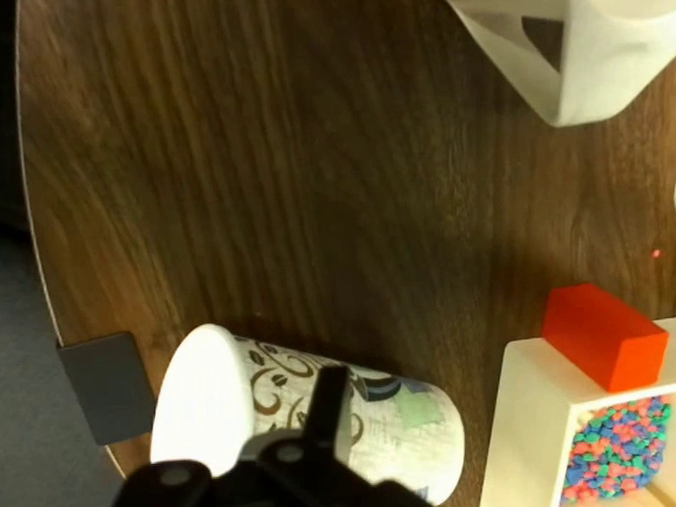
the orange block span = 6.7 cm
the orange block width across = 4.0 cm
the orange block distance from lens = 31.1 cm
